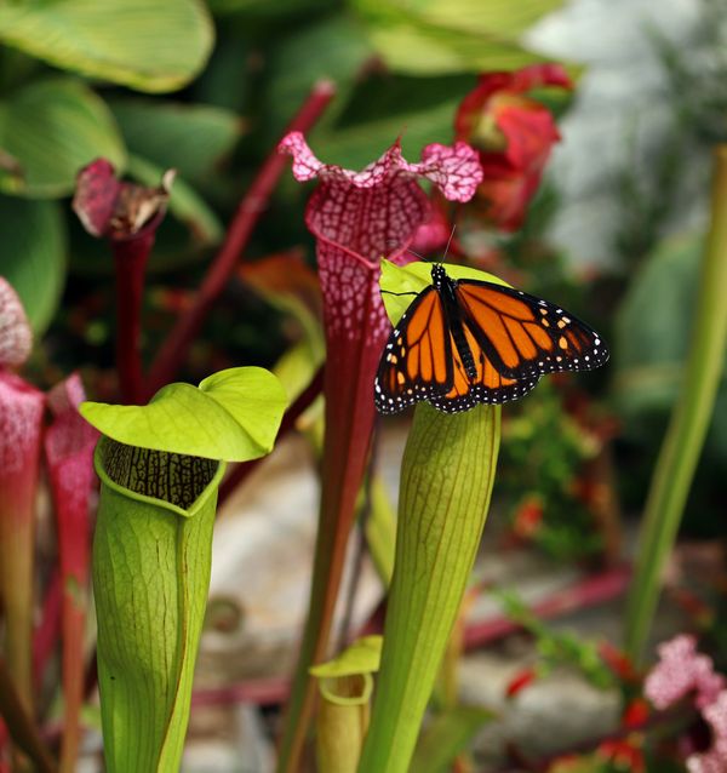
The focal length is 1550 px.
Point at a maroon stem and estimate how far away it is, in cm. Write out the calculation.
Pixel: (234, 244)
Endpoints: (149, 391), (326, 81)
Size in pixels = √((326 - 149)² + (391 - 81)²) = 357 px
Actual size ≈ 15.6 cm
Depth = focal length × actual size / size in pixels = 1550 × 15.6 / 357 = 67.7 cm
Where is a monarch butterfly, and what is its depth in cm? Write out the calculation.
Pixel: (479, 345)
Endpoints: (379, 362), (597, 333)
Size in pixels = √((597 - 379)² + (362 - 333)²) = 220 px
Actual size ≈ 6.9 cm
Depth = focal length × actual size / size in pixels = 1550 × 6.9 / 220 = 48.6 cm
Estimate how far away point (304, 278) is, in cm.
66.6
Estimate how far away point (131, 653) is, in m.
0.47
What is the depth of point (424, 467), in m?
0.48
